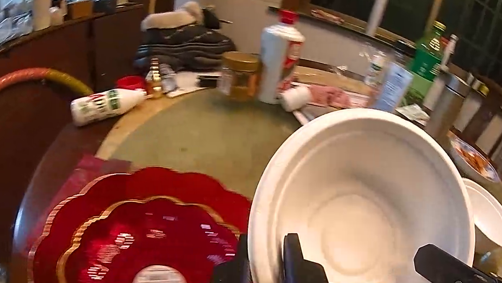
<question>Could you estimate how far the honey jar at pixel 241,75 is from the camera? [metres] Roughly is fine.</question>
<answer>around 0.44 metres</answer>
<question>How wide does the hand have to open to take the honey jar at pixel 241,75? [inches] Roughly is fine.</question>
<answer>around 3 inches</answer>
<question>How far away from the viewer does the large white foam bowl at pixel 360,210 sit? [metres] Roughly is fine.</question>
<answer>around 0.16 metres</answer>
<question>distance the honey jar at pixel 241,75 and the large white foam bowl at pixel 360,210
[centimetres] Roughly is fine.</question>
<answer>around 37 centimetres</answer>
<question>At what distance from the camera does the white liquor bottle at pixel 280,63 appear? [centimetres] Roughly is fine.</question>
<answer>around 44 centimetres</answer>
